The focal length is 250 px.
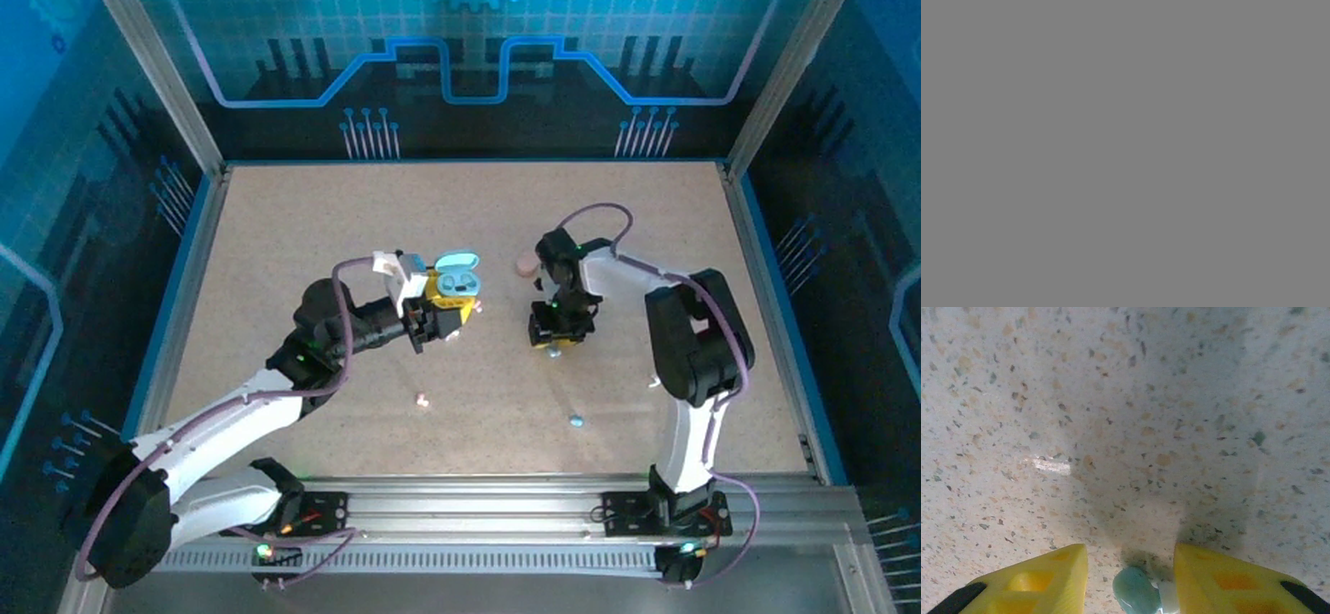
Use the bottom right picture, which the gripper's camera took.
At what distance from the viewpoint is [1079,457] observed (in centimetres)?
8.2

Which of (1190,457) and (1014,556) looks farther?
(1014,556)

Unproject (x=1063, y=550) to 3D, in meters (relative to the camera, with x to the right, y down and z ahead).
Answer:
(-0.021, 0.029, 0.084)

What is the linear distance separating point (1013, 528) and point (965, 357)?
6.6 centimetres

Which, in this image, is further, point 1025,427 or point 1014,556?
point 1014,556

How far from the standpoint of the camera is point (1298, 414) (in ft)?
0.209

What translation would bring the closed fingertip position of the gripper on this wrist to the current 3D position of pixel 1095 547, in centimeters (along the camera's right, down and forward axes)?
(-1.4, -0.1, 0.7)

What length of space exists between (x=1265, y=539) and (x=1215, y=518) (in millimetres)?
18

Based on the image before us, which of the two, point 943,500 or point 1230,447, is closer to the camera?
point 1230,447

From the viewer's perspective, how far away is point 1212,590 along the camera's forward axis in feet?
0.196

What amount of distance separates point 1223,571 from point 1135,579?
39 millimetres

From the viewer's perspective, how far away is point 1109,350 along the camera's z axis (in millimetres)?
65

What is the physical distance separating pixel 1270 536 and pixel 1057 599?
6.9cm

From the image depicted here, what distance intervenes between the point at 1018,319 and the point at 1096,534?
7.4 cm

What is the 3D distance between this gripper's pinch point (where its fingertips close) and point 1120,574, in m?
0.013

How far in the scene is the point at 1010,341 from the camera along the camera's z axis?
0.069 meters

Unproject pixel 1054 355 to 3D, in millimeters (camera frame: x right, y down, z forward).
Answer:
(-20, -29, 68)

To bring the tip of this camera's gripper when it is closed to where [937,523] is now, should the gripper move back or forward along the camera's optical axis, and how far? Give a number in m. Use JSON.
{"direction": "forward", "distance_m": 0.019}

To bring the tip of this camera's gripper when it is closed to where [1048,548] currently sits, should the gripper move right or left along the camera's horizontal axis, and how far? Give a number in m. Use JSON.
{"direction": "left", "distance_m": 0.034}

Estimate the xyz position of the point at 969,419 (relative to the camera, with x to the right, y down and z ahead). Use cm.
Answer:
(-5.3, -1.5, 8.3)

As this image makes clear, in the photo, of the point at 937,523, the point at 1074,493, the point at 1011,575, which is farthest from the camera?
the point at 937,523

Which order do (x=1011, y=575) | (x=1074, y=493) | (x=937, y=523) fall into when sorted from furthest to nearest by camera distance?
1. (x=937, y=523)
2. (x=1074, y=493)
3. (x=1011, y=575)

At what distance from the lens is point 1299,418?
0.064m

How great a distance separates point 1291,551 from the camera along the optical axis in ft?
0.274

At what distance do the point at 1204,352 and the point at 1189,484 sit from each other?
3.8 centimetres

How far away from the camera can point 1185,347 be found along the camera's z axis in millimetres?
61

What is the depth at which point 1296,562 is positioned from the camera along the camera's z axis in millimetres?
85
